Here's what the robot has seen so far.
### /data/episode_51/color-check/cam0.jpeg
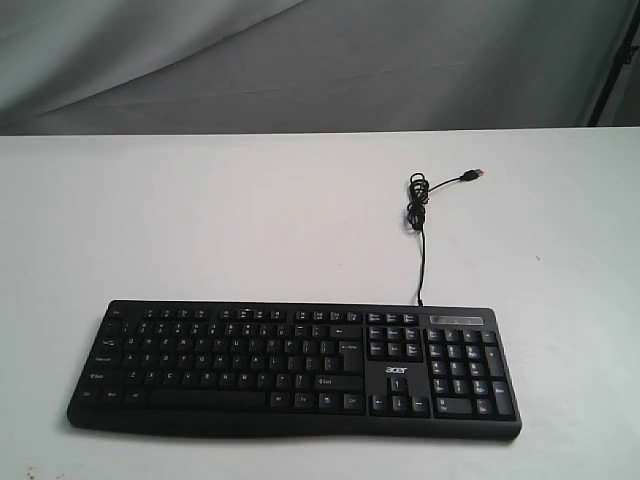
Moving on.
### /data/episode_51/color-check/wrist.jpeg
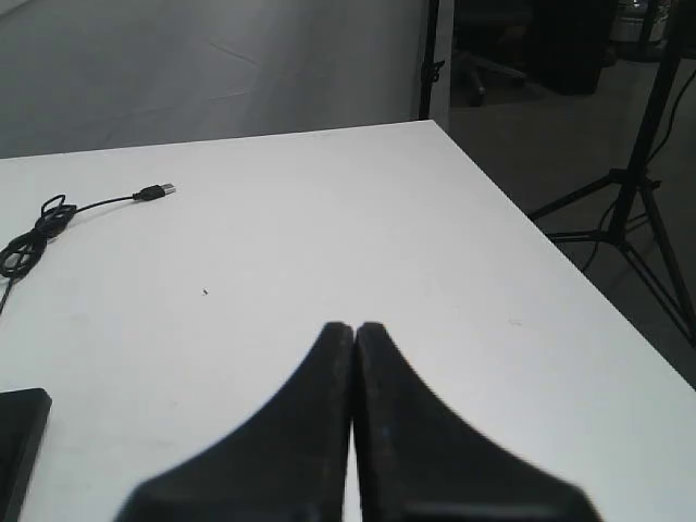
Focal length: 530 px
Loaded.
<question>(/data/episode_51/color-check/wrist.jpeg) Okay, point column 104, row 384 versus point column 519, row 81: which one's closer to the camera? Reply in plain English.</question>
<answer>Point column 104, row 384, by the look of it.</answer>
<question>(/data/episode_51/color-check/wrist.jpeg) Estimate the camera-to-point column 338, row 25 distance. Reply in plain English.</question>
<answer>95.3 centimeters.</answer>
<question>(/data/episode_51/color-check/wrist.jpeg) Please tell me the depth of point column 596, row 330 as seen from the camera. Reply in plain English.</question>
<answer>Around 36.8 centimeters.</answer>
